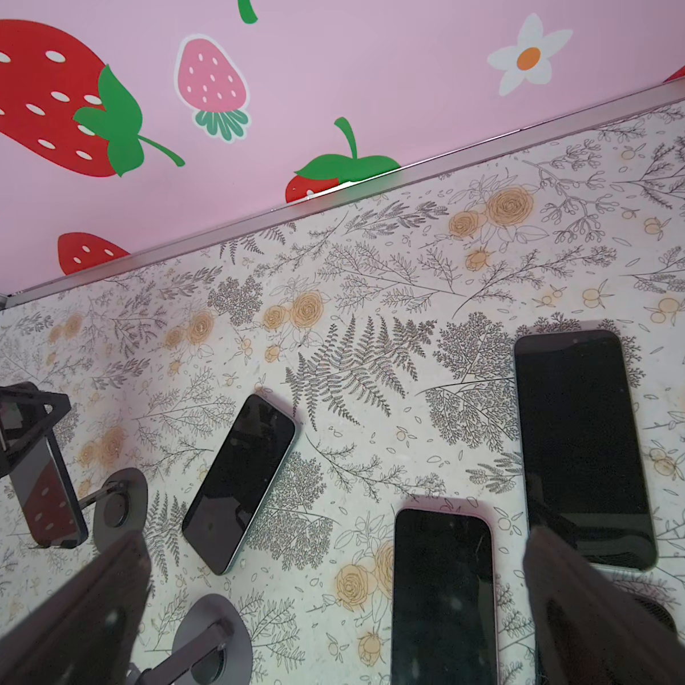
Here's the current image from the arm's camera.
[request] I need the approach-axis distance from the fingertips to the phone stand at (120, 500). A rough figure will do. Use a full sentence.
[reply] The forward offset of the phone stand at (120, 500) from the gripper's fingertips along the approach axis is 0.24 m.
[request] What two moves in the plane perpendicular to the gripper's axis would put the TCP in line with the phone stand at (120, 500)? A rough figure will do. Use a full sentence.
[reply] To center the phone stand at (120, 500) on the tool axis, the gripper moves 0.24 m left and 0.26 m down.
